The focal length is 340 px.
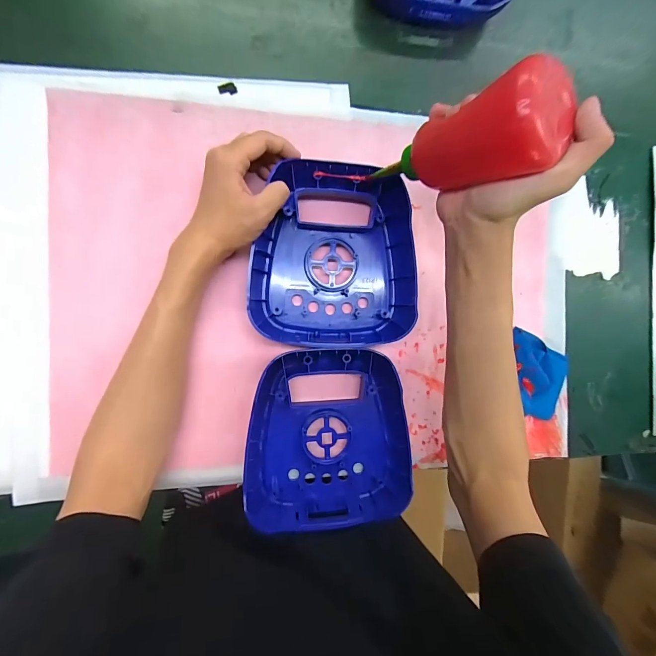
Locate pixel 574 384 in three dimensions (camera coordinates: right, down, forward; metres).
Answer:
(0.307, 0.071, 0.429)

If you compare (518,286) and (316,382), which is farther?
(518,286)

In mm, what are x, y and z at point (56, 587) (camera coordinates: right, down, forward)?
(-173, 165, 219)

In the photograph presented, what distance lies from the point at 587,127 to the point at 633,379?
14.76 inches

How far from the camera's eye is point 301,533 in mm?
337

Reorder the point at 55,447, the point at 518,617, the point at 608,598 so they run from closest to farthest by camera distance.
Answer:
the point at 518,617
the point at 55,447
the point at 608,598

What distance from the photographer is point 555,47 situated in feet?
1.362

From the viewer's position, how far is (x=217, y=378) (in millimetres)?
354

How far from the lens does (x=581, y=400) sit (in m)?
0.426

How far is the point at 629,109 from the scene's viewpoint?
431mm

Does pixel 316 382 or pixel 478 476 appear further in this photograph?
pixel 316 382

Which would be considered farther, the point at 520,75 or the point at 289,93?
the point at 289,93

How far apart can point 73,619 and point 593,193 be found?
632 millimetres

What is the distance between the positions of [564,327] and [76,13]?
891mm

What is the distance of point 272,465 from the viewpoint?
1.189 ft

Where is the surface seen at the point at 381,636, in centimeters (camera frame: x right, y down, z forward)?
(4.0, 23.4, 26.0)

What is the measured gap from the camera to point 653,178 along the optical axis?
430 mm

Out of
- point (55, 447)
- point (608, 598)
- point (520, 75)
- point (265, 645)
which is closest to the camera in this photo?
point (520, 75)

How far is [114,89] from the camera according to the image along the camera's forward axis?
335mm

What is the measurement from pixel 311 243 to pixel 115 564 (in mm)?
319

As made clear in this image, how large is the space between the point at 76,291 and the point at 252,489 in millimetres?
258

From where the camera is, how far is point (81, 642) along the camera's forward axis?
0.210m

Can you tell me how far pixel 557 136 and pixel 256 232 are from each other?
0.228 m
